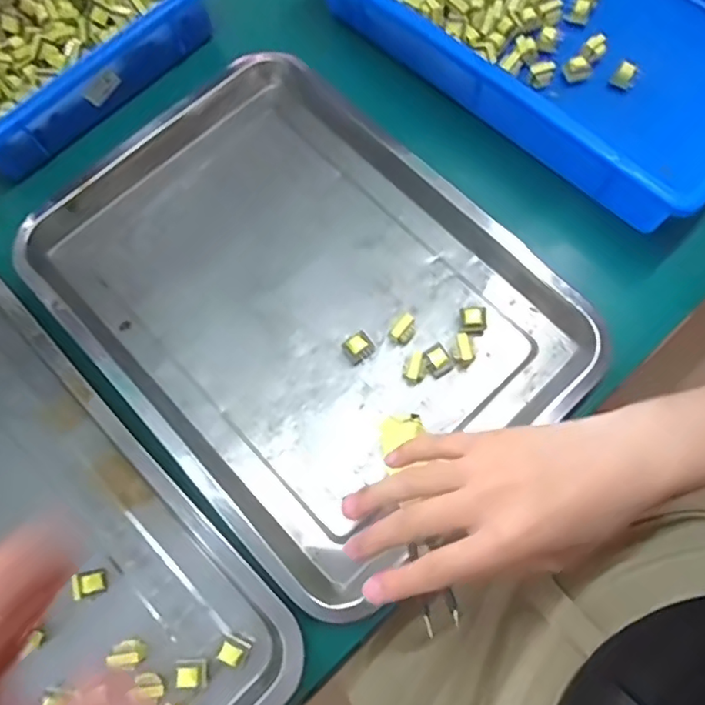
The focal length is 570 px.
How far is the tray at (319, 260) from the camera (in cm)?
42.6
